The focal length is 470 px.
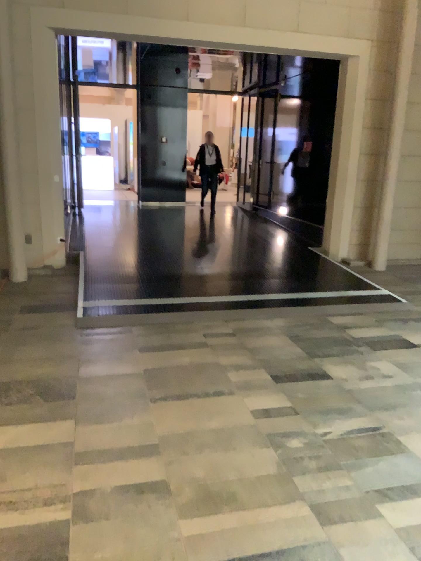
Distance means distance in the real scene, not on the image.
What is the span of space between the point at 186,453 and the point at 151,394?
683mm

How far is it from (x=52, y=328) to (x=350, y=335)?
2.71m

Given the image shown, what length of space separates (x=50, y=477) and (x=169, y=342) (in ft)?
6.03

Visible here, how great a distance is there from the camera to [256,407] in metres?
3.00

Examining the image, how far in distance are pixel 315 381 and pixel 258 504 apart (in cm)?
137

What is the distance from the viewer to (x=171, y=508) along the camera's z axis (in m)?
2.12

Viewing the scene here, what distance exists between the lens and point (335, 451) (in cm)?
257

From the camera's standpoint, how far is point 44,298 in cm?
498

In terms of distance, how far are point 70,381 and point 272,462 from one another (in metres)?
1.54

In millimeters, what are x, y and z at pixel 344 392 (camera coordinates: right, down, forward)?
(916, 782, 3234)

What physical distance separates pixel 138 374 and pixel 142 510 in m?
1.36

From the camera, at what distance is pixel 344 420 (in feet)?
9.43

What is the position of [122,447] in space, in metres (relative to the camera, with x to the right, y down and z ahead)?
(-0.48, 0.91, 2.55)

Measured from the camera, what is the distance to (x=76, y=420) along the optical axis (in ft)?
9.09

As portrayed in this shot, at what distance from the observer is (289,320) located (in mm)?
4672

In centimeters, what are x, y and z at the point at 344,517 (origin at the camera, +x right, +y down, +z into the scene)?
(59, 107, 210)

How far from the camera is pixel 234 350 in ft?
12.8

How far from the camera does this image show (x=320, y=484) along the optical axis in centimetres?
231
